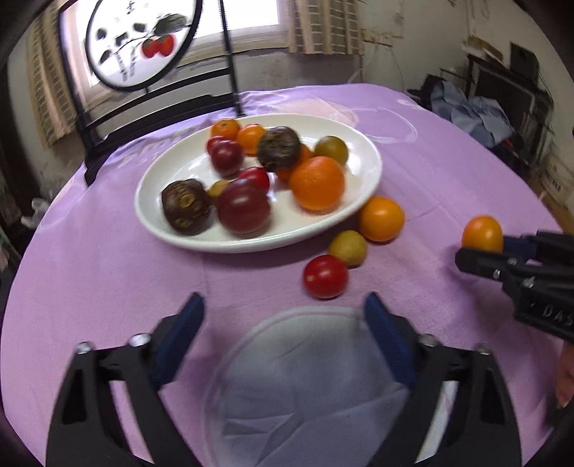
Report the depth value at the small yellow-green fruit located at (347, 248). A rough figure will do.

0.14m

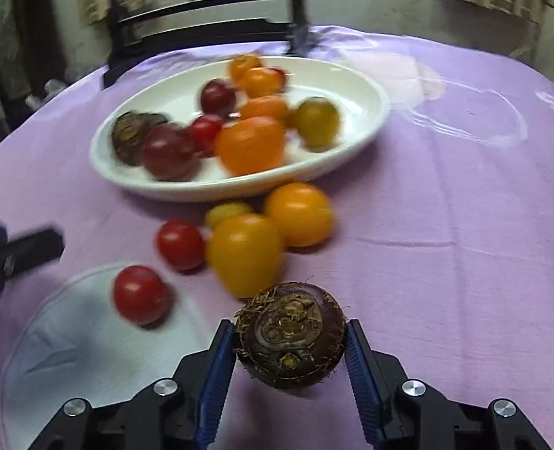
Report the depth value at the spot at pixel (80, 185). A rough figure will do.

0.25m

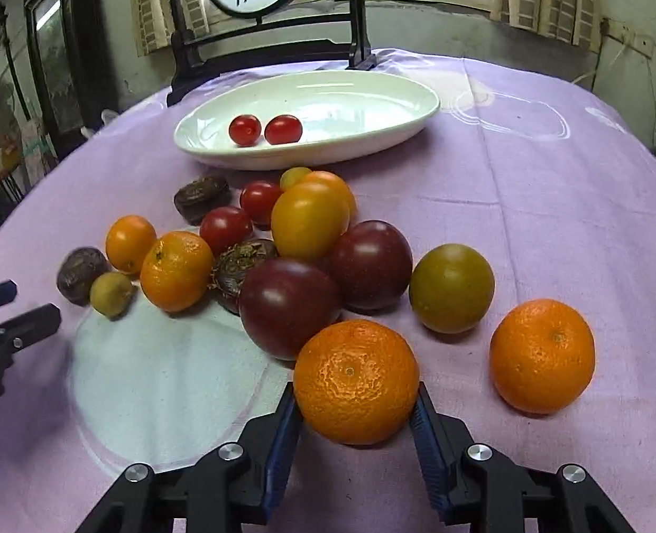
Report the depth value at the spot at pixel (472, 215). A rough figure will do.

0.19m

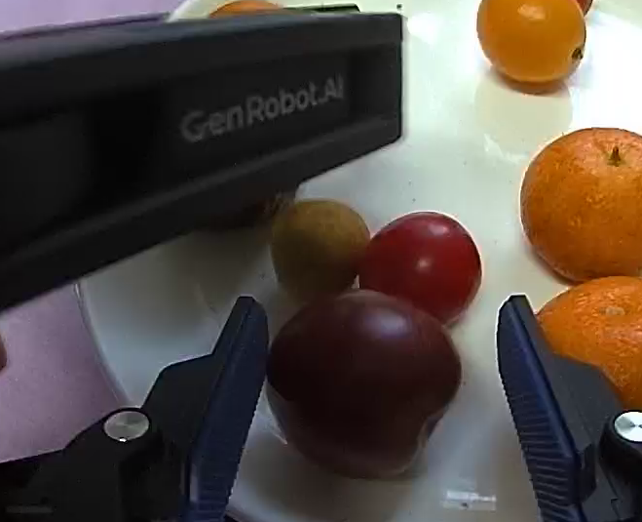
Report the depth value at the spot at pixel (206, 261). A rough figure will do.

0.18m

